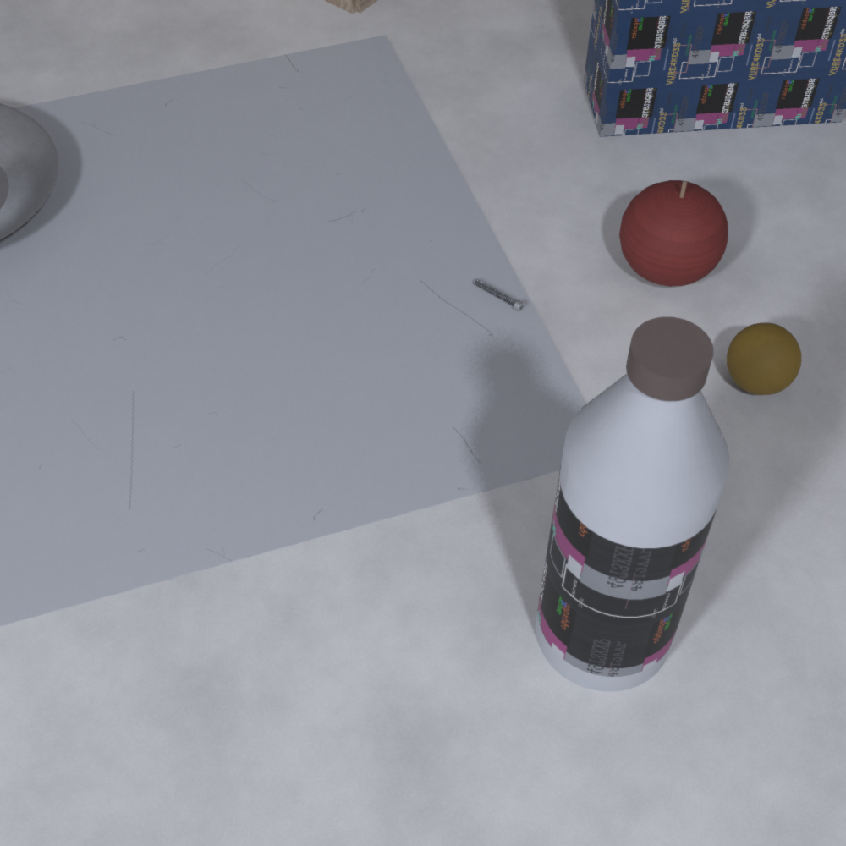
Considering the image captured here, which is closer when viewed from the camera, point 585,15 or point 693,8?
point 693,8

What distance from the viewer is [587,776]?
23.68 inches

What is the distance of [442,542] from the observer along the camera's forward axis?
0.68 metres

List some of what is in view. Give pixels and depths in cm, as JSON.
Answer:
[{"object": "bottle", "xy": [632, 513], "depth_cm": 51.5}]

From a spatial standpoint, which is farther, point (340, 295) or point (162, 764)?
point (340, 295)

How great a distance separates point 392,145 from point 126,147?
171 mm

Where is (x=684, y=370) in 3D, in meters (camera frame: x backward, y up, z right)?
(-0.479, 0.019, 0.094)

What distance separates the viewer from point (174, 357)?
75.1 cm

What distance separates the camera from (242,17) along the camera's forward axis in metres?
0.95

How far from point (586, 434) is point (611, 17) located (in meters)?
0.39

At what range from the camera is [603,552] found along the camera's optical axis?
1.773ft

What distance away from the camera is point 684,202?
29.65 inches

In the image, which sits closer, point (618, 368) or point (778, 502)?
point (778, 502)

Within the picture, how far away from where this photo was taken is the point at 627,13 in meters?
0.80

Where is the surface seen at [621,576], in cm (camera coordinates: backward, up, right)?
(-54.9, -6.3, 8.1)

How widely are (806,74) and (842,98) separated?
36 millimetres

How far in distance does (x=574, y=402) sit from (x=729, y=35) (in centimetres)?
26.5

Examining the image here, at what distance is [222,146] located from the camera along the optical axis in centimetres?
86.3
